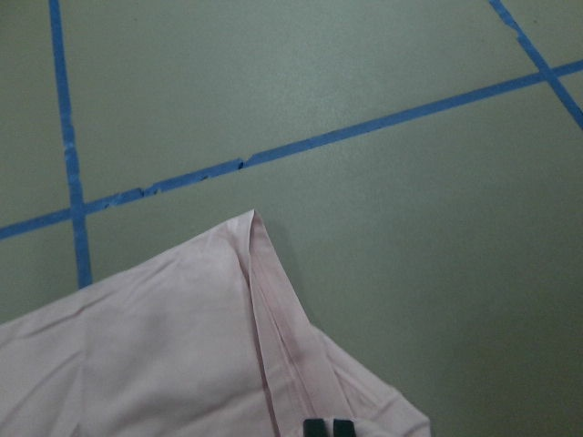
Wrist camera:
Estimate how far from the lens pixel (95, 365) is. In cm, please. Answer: 26.8 cm.
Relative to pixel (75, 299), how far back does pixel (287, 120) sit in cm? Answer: 5.7 cm.
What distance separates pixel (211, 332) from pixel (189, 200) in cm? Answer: 10.0 cm.
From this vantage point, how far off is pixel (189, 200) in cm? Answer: 31.5 cm.
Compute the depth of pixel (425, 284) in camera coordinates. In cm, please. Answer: 28.2 cm.
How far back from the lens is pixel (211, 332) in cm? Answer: 27.4 cm.
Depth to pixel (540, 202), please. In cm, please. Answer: 30.3 cm.
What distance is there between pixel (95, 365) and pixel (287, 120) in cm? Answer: 22.5 cm.
